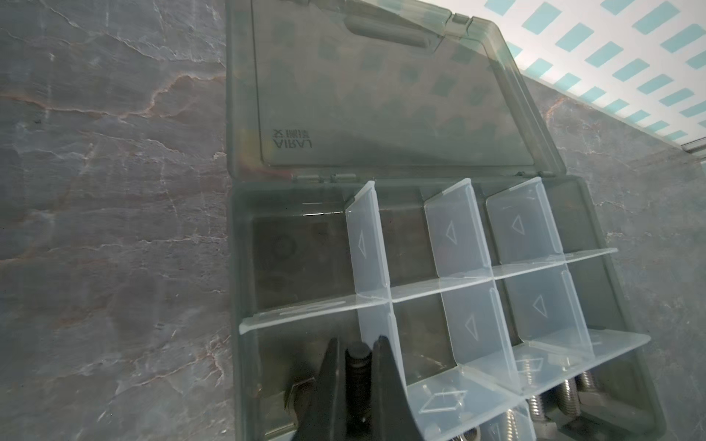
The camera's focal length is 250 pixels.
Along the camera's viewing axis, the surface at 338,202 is 18 cm out.
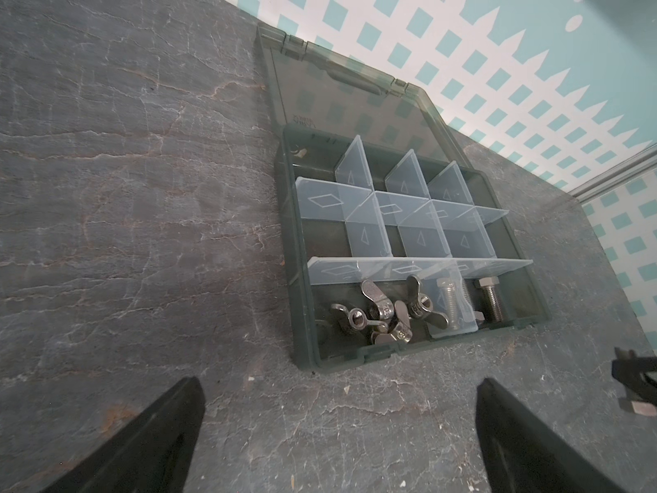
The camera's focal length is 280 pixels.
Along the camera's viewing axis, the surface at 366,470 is 21 cm out.
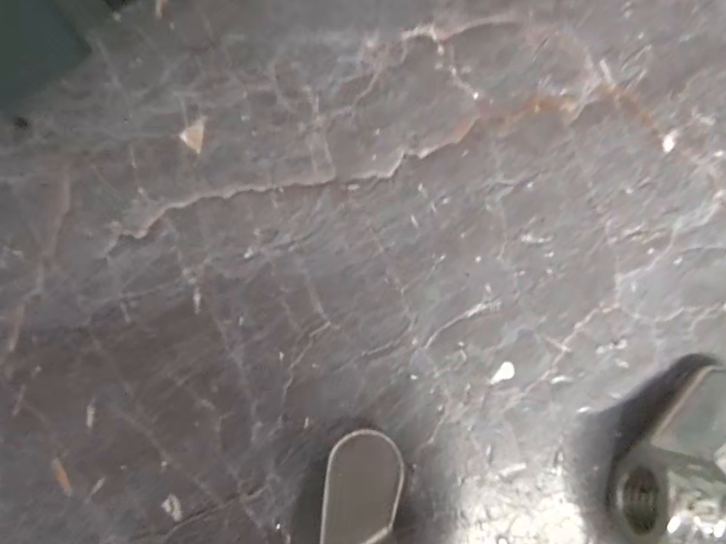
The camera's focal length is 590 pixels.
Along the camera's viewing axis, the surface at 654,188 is 12 cm out.
